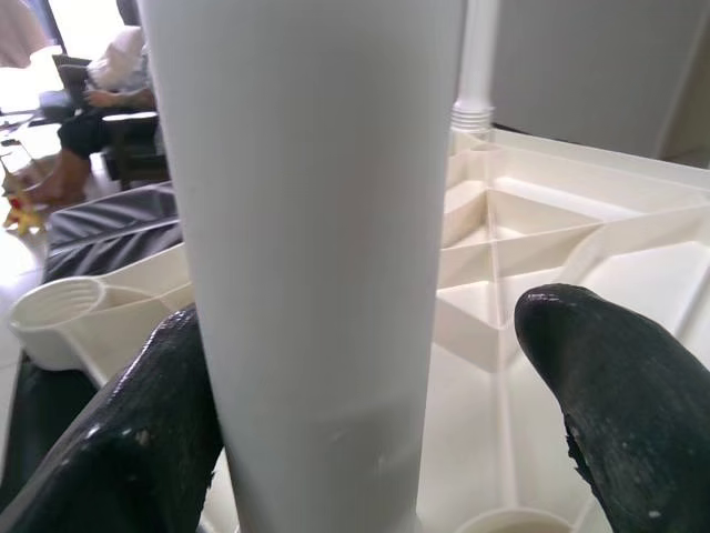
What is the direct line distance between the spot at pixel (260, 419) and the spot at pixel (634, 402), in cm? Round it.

5 centimetres

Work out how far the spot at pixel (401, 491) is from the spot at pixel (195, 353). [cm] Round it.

4 centimetres

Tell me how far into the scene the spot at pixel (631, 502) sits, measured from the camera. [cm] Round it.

6 centimetres

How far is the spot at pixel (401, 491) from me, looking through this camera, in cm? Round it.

8 centimetres

